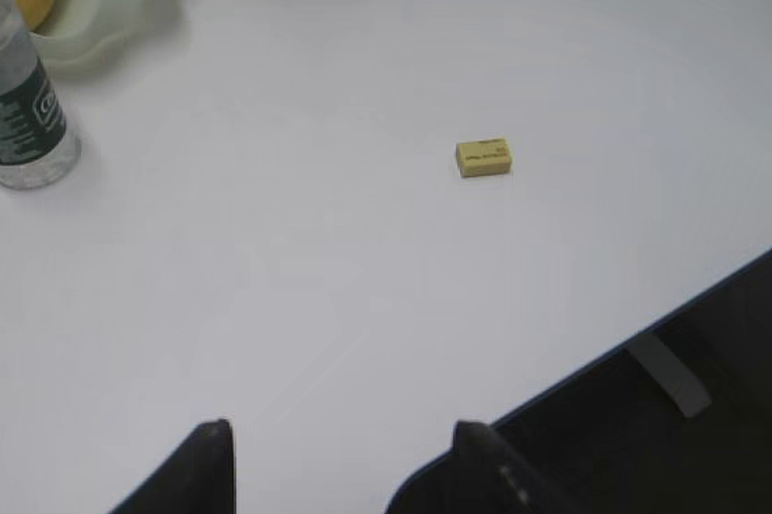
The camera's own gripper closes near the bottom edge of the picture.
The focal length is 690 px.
the small yellow eraser left or right of hand: Right.
fingertip approach offset of the small yellow eraser: 341 millimeters.
